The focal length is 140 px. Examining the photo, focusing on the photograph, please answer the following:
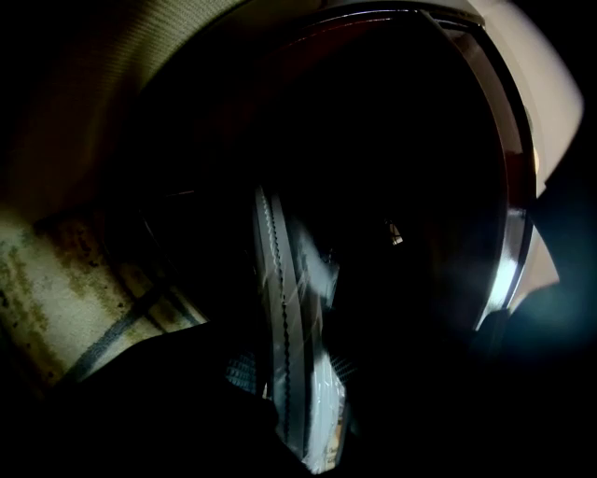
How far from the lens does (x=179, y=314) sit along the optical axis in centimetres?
13.8

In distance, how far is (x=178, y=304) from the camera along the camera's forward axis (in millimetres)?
144

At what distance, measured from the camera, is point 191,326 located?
0.472 ft

